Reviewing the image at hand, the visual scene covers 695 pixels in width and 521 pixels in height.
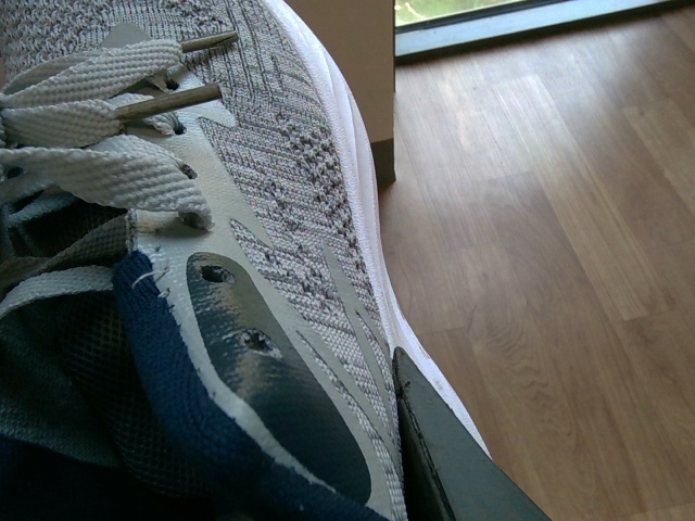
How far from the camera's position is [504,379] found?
636mm

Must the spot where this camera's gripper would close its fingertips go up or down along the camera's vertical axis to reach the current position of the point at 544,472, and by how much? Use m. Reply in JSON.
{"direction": "down", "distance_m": 0.252}

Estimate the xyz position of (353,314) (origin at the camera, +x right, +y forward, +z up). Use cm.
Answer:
(0.1, 8.3, -0.9)

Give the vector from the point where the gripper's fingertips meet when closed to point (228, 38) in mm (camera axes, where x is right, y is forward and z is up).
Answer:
(-38, 9, 81)

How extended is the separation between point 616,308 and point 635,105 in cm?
45.7

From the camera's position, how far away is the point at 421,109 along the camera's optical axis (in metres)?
0.912

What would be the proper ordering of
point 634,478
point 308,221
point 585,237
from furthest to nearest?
point 585,237 → point 634,478 → point 308,221

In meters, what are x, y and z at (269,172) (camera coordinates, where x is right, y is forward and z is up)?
(-0.017, 0.091, 0.020)

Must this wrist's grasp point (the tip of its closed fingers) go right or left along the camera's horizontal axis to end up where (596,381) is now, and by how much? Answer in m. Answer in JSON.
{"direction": "right", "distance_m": 0.351}

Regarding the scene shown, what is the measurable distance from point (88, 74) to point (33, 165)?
2.6 centimetres

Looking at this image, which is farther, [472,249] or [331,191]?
[472,249]

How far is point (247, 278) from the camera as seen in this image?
69 mm

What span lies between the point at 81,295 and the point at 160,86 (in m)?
0.049

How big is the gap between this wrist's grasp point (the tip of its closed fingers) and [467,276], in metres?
0.649

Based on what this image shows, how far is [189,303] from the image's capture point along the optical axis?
0.199 ft

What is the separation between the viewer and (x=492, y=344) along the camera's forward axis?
0.663 metres

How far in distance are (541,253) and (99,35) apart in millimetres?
729

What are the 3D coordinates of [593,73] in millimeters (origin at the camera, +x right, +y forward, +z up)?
(520, 908, 409)

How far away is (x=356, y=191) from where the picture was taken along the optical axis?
0.107 metres

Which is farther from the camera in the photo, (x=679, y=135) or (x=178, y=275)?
(x=679, y=135)

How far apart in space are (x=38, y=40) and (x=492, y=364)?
648 millimetres

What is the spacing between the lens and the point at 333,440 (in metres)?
0.062

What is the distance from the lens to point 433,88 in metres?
0.940

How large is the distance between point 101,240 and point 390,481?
60mm

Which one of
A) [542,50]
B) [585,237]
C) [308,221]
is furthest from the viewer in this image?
[542,50]

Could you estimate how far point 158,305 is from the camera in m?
0.061

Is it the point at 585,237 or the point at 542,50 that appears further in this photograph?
the point at 542,50
